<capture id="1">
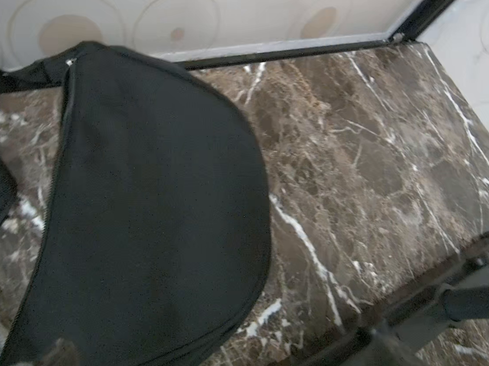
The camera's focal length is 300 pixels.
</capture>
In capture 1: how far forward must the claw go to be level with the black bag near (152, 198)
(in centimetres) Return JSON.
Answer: {"value_cm": 12.6}
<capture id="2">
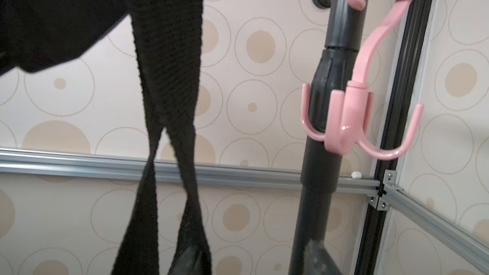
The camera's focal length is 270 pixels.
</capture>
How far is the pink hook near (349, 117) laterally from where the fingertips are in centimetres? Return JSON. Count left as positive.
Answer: {"left_cm": -5.4}
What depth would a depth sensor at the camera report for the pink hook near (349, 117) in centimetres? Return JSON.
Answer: {"value_cm": 15.4}
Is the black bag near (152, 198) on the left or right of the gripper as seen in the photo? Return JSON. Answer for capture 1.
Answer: {"value": "left"}
